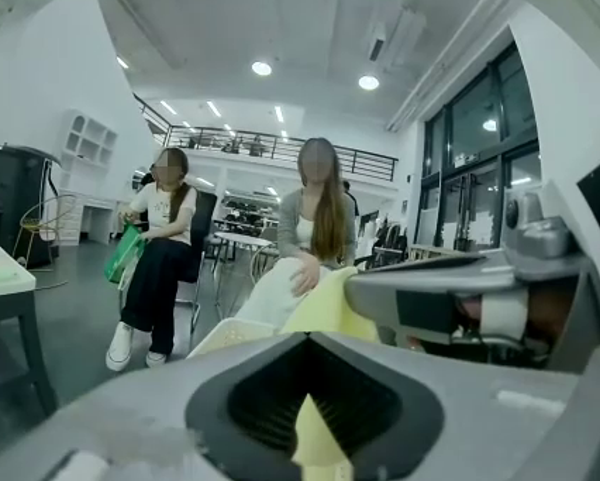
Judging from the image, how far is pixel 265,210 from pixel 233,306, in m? 4.076 meters
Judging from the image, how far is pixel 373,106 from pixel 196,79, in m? 5.072 meters
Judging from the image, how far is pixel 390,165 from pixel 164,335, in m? 6.319 meters
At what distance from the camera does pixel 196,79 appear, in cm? 474.5 centimeters
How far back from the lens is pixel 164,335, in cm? 94.2 centimeters
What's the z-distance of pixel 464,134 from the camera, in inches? 128.9 inches
